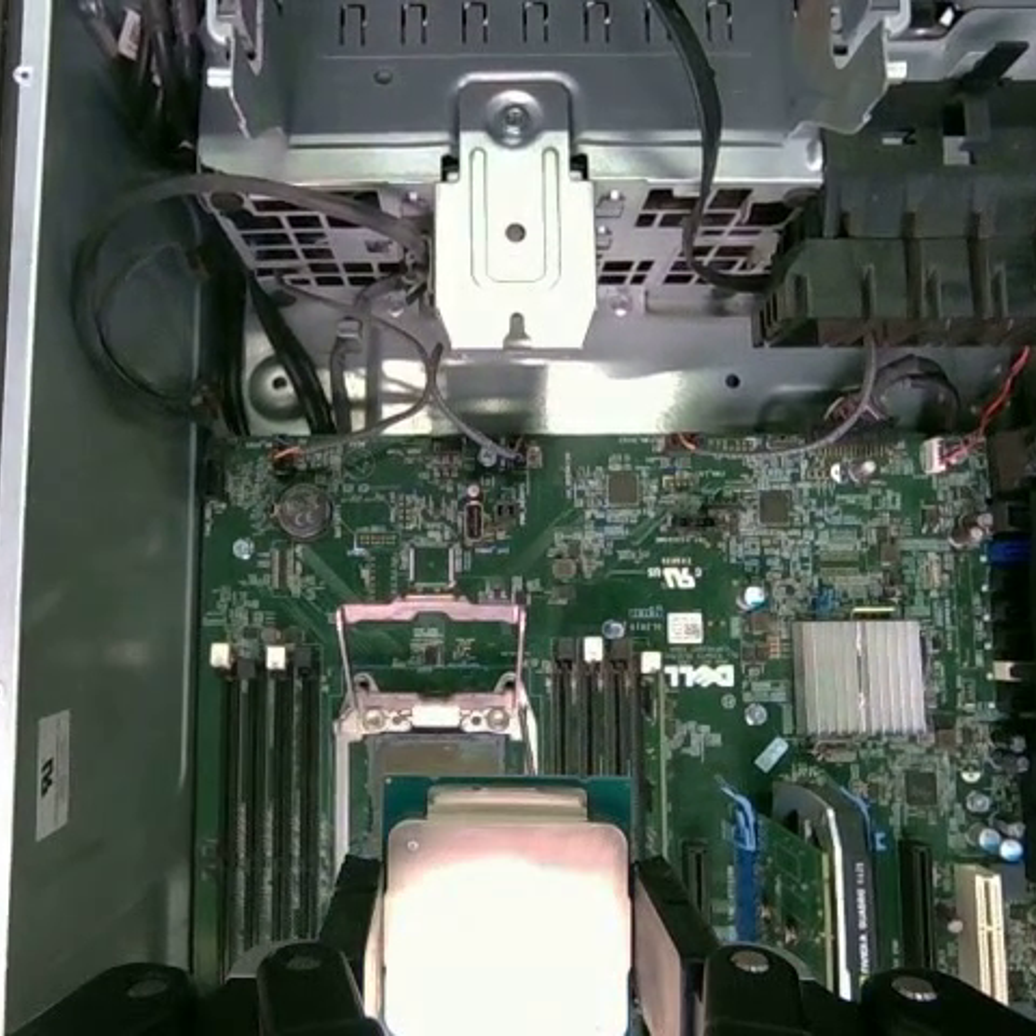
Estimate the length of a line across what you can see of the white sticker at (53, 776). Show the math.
Real size ≈ 3.0 cm
Endpoints: (52, 834), (55, 713)
Apparent size = √((55 − 52)² + (834 − 713)²) = 121 px
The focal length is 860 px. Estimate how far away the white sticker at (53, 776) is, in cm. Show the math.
Depth = focal length × real size ÷ apparent size = 860 × 3.0 ÷ 121 = 21.3 cm
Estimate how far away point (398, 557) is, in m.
0.329
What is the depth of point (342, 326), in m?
0.352
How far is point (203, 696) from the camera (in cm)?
32.3
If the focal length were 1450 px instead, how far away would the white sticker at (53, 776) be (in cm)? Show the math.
Depth = focal length × real size ÷ apparent size = 1450 × 3.0 ÷ 121 = 36.0 cm
